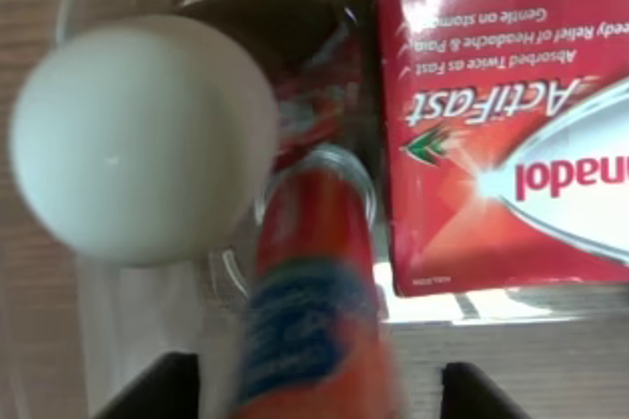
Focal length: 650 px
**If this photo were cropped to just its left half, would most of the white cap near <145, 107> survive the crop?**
yes

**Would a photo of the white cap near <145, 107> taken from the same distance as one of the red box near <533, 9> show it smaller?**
yes

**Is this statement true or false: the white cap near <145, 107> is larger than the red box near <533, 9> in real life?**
false

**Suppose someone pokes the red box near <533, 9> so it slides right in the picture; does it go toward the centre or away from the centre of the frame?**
away from the centre

